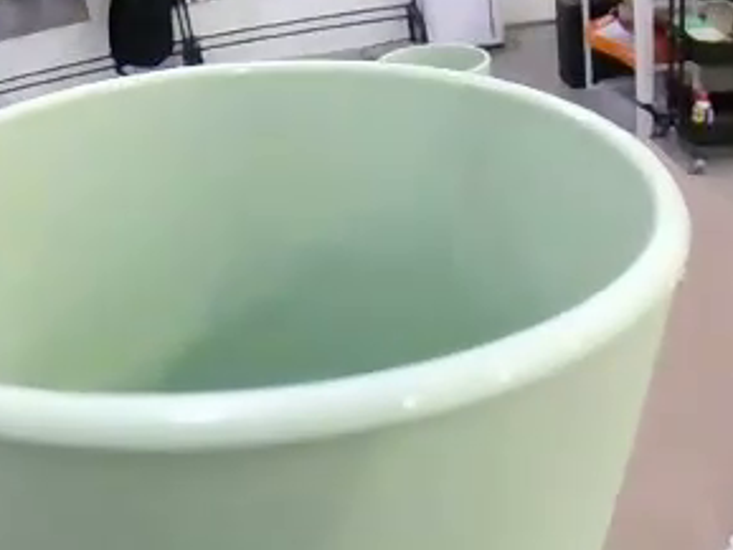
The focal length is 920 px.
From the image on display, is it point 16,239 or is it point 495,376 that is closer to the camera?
point 495,376

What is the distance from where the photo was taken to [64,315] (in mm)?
110

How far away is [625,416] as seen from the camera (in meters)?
0.068

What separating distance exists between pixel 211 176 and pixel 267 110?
0.011 m

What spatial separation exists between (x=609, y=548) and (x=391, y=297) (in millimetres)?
391

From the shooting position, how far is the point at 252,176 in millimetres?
116

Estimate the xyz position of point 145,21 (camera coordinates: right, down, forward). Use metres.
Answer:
(-0.900, -1.086, 3.713)

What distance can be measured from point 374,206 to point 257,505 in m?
0.067

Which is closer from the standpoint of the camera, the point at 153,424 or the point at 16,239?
the point at 153,424

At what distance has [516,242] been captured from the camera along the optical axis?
104mm

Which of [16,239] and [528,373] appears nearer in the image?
[528,373]

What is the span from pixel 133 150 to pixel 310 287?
0.029 m

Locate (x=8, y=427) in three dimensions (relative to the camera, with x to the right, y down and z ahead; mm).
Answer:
(-21, 9, 50)

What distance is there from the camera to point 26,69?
3868 mm

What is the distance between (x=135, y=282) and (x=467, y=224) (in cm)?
4.3

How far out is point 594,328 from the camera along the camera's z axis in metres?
0.059

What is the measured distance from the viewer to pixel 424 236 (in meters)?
0.113

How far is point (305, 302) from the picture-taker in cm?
12.2

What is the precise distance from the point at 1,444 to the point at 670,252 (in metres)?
0.050

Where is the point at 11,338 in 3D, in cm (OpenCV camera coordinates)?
(-4.2, 0.7, 10.3)

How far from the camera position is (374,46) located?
13.349ft
